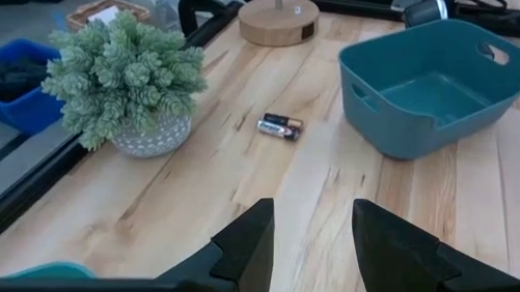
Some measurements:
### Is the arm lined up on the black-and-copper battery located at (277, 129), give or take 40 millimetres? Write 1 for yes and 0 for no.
0

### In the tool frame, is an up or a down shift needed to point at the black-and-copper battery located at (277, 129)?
Down.

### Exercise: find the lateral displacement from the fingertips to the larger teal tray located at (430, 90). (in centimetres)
18.6 centimetres to the right.

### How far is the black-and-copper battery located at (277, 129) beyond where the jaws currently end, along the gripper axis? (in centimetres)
28.7 centimetres.

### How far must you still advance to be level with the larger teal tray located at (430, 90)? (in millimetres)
362 millimetres.

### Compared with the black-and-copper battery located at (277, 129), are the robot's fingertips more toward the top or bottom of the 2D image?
Bottom.

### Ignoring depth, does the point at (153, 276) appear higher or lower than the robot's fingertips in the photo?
Lower.

